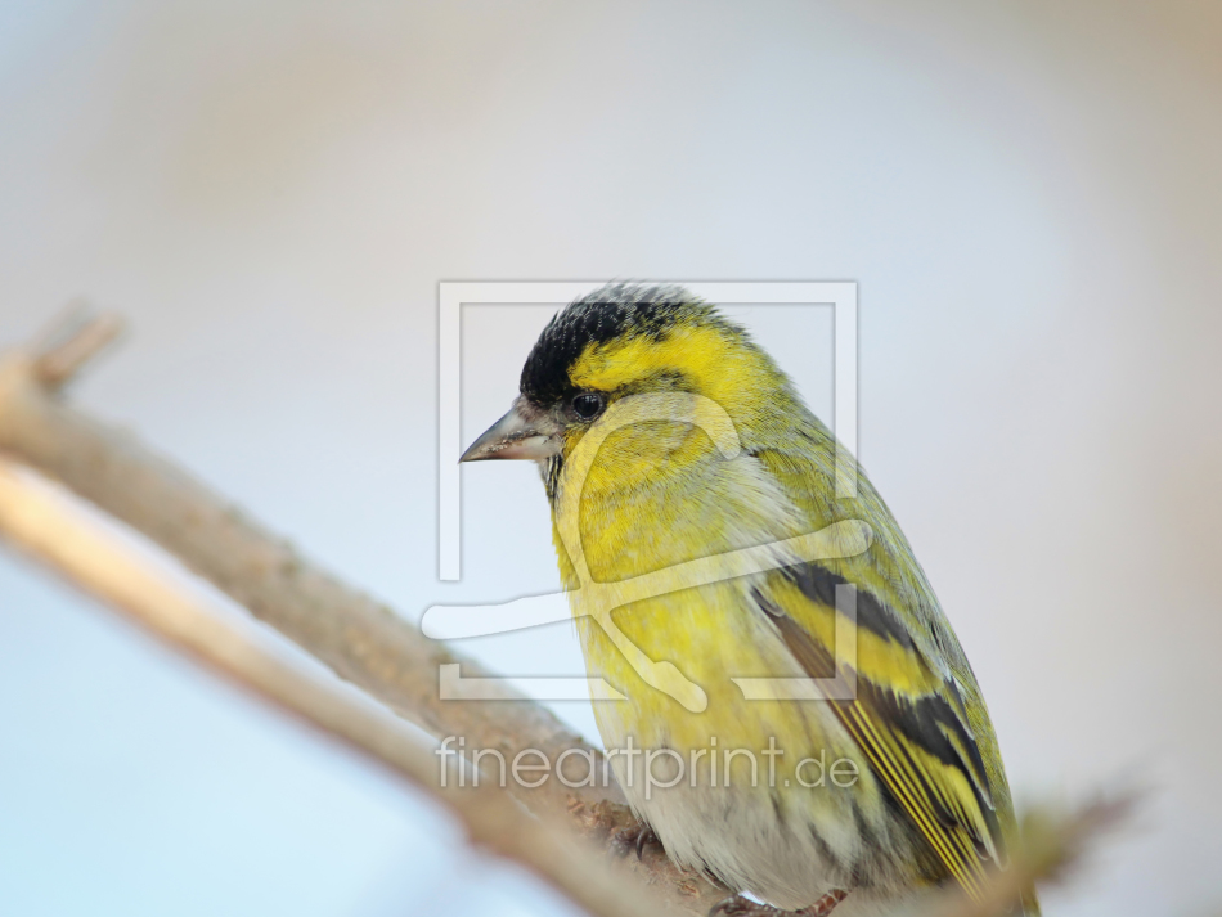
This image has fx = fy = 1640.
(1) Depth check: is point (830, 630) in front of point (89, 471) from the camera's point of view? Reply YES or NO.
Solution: NO
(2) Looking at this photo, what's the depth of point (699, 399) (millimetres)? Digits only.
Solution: 234
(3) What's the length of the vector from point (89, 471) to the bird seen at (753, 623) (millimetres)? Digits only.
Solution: 88
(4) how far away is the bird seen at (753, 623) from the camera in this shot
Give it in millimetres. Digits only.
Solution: 212
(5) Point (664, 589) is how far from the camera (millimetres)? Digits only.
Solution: 212
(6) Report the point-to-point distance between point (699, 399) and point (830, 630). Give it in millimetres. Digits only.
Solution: 40
